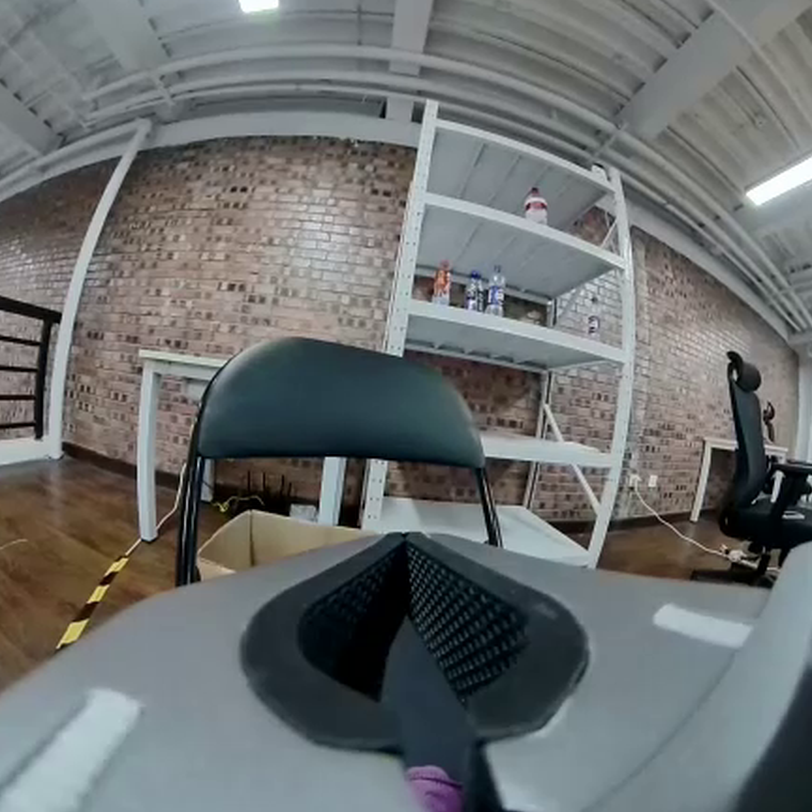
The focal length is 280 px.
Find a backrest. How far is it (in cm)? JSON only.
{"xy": [331, 405], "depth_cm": 39.2}
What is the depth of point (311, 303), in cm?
147.0
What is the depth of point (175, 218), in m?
1.371
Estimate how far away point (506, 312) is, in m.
1.574
